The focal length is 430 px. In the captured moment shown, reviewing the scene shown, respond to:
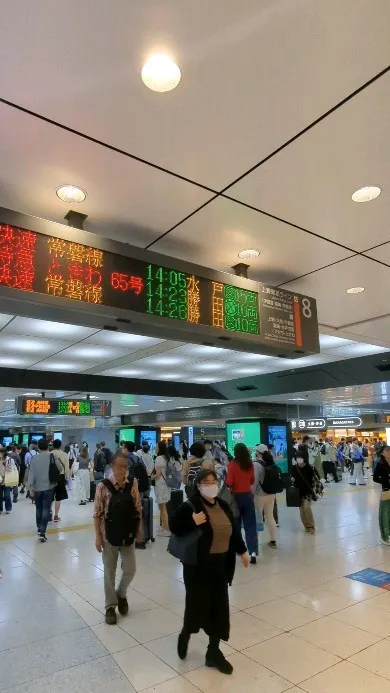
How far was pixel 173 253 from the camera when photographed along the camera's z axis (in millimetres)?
3988

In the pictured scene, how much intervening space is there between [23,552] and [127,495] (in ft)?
12.0

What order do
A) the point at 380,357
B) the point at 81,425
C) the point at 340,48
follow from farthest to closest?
the point at 81,425 > the point at 380,357 > the point at 340,48

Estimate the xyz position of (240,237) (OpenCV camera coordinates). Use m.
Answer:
(0.39, -0.92, 3.65)

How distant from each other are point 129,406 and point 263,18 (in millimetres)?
15993

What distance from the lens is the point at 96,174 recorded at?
8.98ft

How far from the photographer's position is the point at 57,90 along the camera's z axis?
2.06 metres

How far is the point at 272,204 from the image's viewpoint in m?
3.13

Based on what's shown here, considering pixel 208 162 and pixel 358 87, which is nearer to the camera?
pixel 358 87

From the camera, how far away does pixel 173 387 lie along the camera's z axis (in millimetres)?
12195

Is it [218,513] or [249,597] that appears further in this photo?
[249,597]

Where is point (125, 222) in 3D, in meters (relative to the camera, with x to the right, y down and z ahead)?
(-0.55, -0.97, 3.38)

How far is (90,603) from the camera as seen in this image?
14.6 ft

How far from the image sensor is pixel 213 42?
1.85m

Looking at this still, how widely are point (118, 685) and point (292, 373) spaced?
29.3ft

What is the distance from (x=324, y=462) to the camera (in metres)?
16.9

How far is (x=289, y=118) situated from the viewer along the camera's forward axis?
227cm

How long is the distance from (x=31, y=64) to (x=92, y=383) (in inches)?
366

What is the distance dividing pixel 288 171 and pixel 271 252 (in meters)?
1.26

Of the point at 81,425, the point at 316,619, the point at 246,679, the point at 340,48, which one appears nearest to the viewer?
the point at 340,48

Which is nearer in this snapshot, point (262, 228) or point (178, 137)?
point (178, 137)

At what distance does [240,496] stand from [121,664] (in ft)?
9.44

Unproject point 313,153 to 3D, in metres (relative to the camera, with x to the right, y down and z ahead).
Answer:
(0.70, -1.14, 2.55)
